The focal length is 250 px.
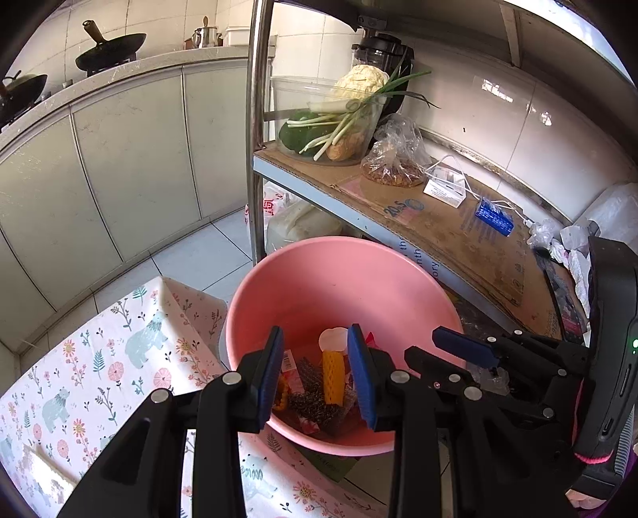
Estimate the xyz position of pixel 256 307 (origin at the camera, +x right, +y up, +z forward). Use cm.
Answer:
(-6.1, -3.7, 24.2)

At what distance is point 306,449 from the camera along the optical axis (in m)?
0.31

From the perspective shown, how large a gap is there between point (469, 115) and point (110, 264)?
1275 mm

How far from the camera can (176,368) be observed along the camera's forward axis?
18.3 cm

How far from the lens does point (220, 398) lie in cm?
6.5

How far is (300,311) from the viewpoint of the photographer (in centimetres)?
33.6

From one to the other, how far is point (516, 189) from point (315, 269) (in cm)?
56.5

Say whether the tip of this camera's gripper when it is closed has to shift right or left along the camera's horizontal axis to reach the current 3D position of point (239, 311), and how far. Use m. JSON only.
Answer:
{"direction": "left", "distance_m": 0.067}

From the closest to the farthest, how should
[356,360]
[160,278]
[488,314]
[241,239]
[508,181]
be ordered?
[356,360] < [160,278] < [488,314] < [508,181] < [241,239]

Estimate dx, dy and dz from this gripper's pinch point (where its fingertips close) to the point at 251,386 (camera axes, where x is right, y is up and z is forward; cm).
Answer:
(-2.3, -0.5, -5.4)

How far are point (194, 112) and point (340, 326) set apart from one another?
841 millimetres

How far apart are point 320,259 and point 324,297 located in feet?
0.23

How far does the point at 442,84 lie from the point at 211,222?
1.04 m

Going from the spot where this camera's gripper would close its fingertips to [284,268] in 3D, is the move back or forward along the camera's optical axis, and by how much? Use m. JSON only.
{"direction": "forward", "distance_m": 0.132}

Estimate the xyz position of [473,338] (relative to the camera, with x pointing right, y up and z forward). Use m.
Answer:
(0.110, -0.048, 0.143)

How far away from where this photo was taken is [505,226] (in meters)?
0.33

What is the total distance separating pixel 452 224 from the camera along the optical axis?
325 mm

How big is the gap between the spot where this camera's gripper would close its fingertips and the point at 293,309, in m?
0.20

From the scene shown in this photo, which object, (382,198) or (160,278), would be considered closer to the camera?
(160,278)

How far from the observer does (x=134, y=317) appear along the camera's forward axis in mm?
206

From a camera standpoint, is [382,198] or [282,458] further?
[382,198]

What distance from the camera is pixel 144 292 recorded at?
222 mm

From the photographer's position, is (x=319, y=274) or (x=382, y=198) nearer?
(x=319, y=274)

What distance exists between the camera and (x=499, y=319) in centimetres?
26.3

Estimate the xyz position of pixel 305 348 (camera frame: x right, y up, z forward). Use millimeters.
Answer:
(-20, -129, 396)

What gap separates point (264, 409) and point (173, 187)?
0.95 meters

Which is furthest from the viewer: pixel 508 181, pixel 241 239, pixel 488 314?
pixel 241 239
